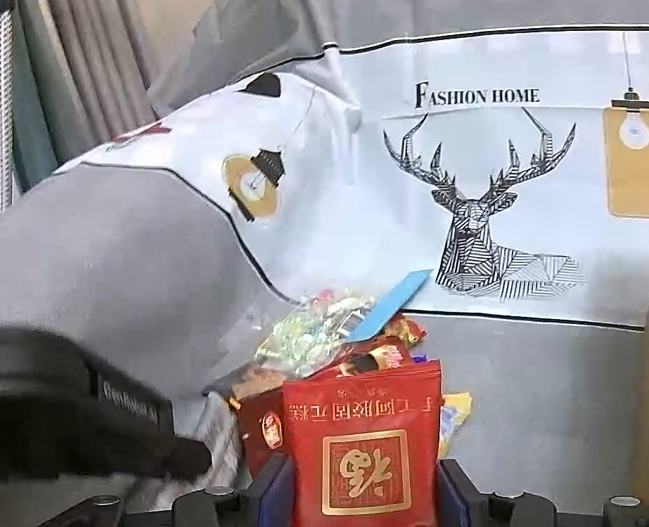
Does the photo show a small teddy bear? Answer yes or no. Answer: no
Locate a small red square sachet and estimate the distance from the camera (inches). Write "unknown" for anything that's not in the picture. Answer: x=367, y=473, 5.1 inches
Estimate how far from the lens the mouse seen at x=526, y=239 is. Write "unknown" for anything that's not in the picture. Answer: unknown
